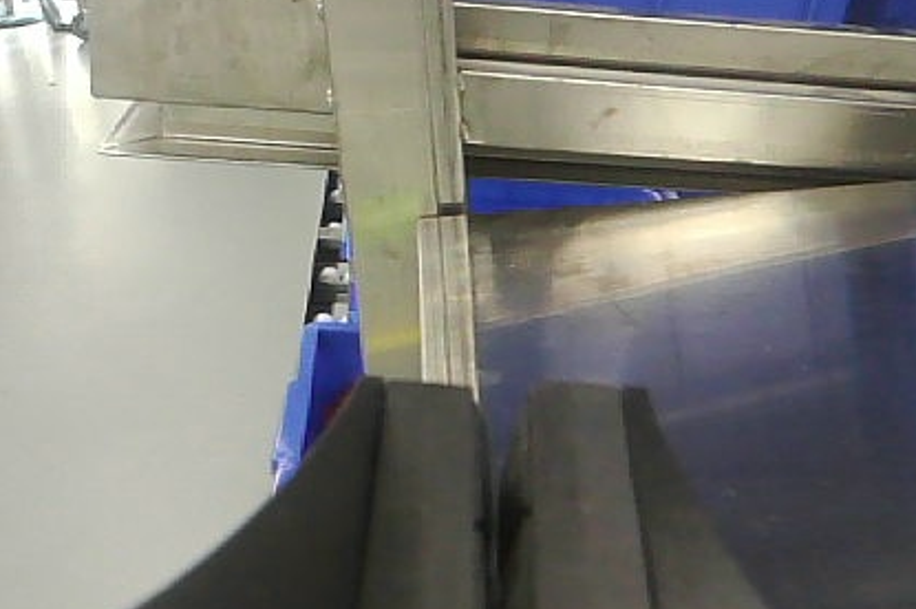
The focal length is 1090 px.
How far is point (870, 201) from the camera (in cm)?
57.1
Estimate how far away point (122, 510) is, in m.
1.52
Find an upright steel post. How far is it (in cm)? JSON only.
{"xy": [385, 67], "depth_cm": 52.2}
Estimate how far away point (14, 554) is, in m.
1.45
